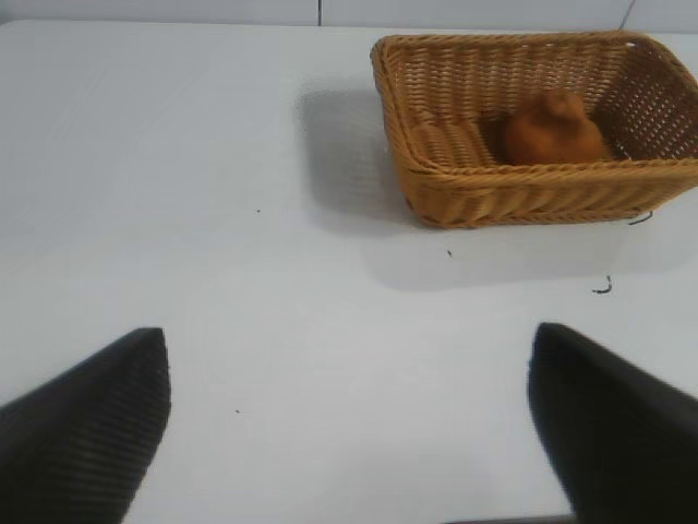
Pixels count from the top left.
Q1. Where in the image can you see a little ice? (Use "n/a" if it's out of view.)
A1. n/a

Q2. what depth is the spot at pixel <491, 471> at
A2. 358 millimeters

Q3. Can you tell how far the spot at pixel <493, 275> is from the camera?
A3. 453 millimeters

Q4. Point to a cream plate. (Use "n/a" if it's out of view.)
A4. n/a

Q5. Where in the image do you see the basket, and how far from the camera (in mm)? (Use "n/a" if it's out of view.)
A5. <514, 197>, 431 millimeters

